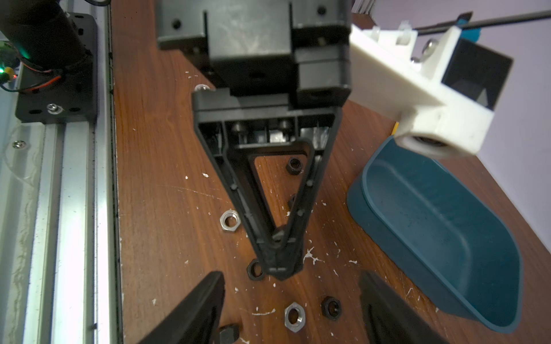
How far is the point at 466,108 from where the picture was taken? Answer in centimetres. about 9.5 centimetres
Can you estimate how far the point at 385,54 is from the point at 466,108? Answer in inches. about 1.9 inches
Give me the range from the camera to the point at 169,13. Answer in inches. about 2.5 inches
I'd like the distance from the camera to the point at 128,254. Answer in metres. about 0.211 metres
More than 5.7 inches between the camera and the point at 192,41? no
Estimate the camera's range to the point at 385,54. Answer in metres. about 0.091 metres
